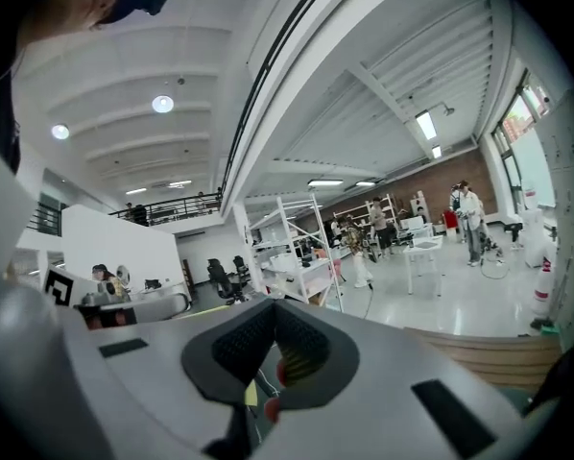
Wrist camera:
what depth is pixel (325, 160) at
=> ~3.11 m.
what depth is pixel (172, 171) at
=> ~6.23 m.
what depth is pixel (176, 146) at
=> ~4.83 m.
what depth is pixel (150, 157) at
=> ~4.58 m.
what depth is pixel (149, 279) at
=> ~2.73 m.
